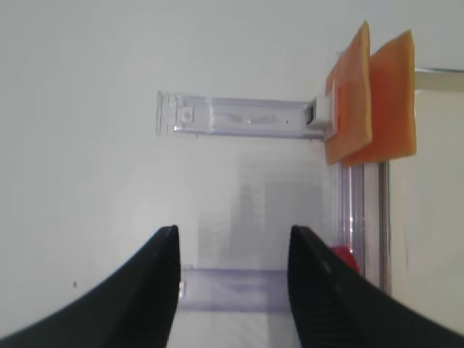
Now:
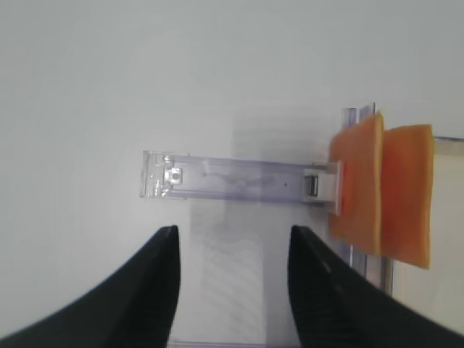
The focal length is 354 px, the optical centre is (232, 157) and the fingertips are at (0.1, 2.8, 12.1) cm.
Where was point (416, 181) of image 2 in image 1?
[400, 83]
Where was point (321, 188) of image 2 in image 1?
[319, 110]
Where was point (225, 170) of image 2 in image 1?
[232, 110]
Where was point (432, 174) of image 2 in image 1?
[414, 73]
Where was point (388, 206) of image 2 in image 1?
[378, 114]
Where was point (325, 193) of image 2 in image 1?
[323, 114]
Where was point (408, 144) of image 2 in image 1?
[392, 54]
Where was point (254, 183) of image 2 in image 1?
[258, 120]
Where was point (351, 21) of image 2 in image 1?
out of view
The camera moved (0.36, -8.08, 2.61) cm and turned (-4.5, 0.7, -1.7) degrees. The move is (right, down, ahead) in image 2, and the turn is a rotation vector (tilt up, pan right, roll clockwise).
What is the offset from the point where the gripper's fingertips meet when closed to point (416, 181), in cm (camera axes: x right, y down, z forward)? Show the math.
In image 1: (400, 83)
Lens distortion: small
Without the rotation = (400, 83) rotated by (4.5, -0.7, 1.7) degrees = (400, 59)
Disparity in y = 59 - 181 = -122 px
Pixels from centre = 59 - 157 = -98 px
Depth = (focal length × move down - pixels from centre × move ahead) / disparity = (354 × (-8.08) - (-98) × 2.61) / (-122) = (-2860.32 - (-255.78)) / (-122) = -2604.54 / (-122) = 21.3 cm
Right of the camera ≈ 10.9 cm
Down from the camera ≈ 1.4 cm
From the fingertips = (right, down, depth) - fingertips = (10.9, 1.4, 21.3) - (0.1, 2.8, 12.1) = (10.8, -1.4, 9.2) cm
Between the fingers? no
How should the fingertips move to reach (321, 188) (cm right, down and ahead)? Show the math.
In image 1: (319, 110)
Lens distortion: small
Without the rotation = (319, 110) rotated by (4.5, -0.7, 1.7) degrees = (317, 84)
Disparity in y = 84 - 188 = -104 px
Pixels from centre = 84 - 157 = -73 px
Depth = (focal length × move down - pixels from centre × move ahead) / disparity = (354 × (-8.08) - (-73) × 2.61) / (-104) = (-2860.32 - (-190.53)) / (-104) = -2669.79 / (-104) = 25.7 cm
Right of the camera = (x - centre x) × depth / focal length = (321 - 232) × 25.7 / 354 = 6.5 cm
Down from the camera = (y - centre y) × depth / focal length = (188 - 157) × 25.7 / 354 = 2.3 cm
From the fingertips = (right, down, depth) - fingertips = (6.5, 2.3, 25.7) - (0.1, 2.8, 12.1) = (6.4, -0.5, 13.6) cm
Between the fingers? no
